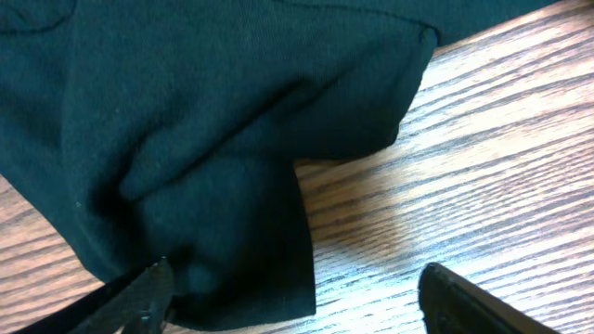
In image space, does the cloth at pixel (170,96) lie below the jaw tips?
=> No
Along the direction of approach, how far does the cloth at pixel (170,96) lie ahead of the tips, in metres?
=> Approx. 0.018 m
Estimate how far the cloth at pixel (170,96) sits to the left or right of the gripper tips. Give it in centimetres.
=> Left: 3.7 cm
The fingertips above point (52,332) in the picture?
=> Yes
